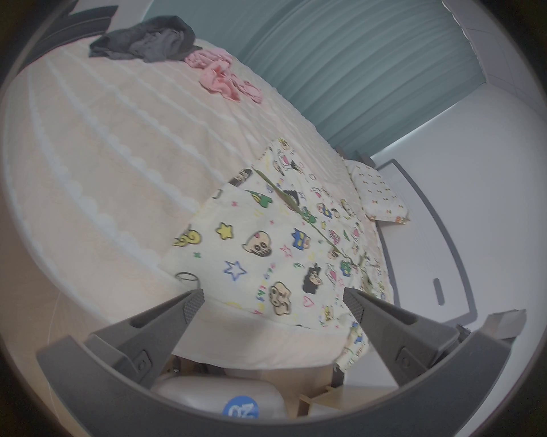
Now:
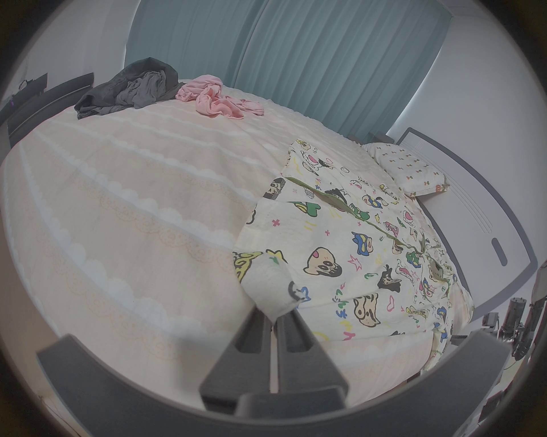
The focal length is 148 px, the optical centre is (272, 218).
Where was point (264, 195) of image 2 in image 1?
[231, 179]
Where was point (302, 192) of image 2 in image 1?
[263, 185]
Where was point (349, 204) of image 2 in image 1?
[302, 206]
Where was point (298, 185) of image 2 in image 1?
[263, 179]
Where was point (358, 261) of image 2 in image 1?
[290, 251]
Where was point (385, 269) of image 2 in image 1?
[313, 266]
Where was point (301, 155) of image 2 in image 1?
[276, 153]
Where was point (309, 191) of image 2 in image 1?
[270, 186]
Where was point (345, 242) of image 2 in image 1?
[285, 233]
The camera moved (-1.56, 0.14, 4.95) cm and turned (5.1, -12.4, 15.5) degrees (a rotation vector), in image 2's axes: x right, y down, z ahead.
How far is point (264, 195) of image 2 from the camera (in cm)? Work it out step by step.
Same point in image 1: (231, 179)
Lens distortion: small
With the camera's turn undone = (231, 179) rotated by (-5.1, 12.4, -15.5) degrees = (257, 201)
Shift in x = 257 - 264 = -7 px, too small to triangulate
Estimated depth ≈ 19.0 cm
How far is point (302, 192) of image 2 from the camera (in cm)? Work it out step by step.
Same point in image 1: (263, 185)
Lens distortion: small
With the camera's turn undone = (263, 185) rotated by (-5.1, 12.4, -15.5) degrees = (288, 198)
Shift in x = 288 - 302 = -14 px
Pixels from centre = 288 - 272 = 16 px
Depth = (focal length * move right - pixels from centre * move ahead) / shift = (148 * (-1.56) - 16 * 4.95) / (-14) = (-230.88 - 79.2) / (-14) = -310.08 / (-14) = 22.1 cm
